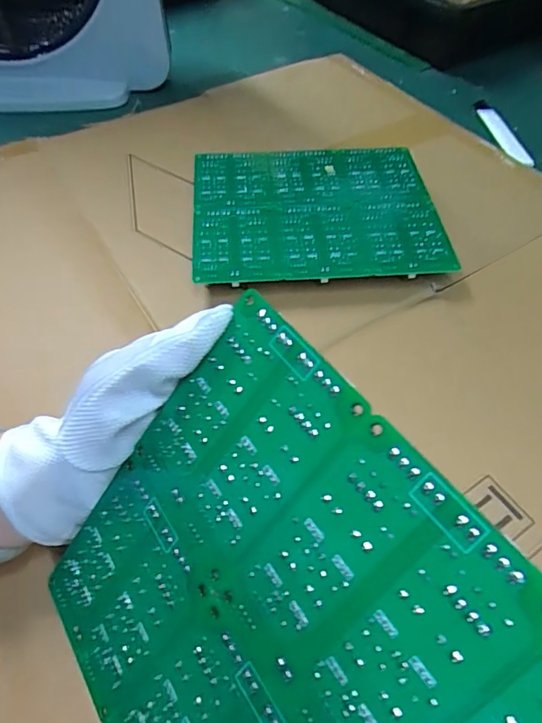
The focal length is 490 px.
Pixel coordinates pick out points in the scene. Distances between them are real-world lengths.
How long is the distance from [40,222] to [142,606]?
1.293 ft

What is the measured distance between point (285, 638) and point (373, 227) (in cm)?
34.2

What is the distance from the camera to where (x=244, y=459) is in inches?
6.93

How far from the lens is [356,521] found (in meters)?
0.149

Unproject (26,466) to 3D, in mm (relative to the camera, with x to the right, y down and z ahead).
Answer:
(-109, 47, 218)

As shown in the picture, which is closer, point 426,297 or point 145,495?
point 145,495

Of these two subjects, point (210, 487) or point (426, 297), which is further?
point (426, 297)

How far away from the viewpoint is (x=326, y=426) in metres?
0.160

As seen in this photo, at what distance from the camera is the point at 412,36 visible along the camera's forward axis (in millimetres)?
662

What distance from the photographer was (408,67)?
26.55 inches

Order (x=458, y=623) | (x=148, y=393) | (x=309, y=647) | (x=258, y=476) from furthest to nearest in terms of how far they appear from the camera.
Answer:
1. (x=148, y=393)
2. (x=258, y=476)
3. (x=309, y=647)
4. (x=458, y=623)

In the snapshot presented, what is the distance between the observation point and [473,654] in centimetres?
12.6

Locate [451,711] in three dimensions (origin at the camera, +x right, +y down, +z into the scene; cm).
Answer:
(4.7, 9.1, 12.7)

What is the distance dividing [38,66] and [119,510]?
1.905 ft

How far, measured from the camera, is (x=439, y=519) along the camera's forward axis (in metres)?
0.135

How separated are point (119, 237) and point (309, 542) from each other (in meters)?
0.365

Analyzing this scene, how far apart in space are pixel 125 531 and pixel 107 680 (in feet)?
0.196

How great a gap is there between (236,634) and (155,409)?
0.294 feet

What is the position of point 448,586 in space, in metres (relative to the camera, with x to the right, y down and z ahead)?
(0.048, 0.060, 0.131)

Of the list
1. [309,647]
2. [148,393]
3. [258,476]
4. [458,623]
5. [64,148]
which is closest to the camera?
[458,623]

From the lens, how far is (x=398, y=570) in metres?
0.139

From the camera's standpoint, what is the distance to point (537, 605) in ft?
0.391
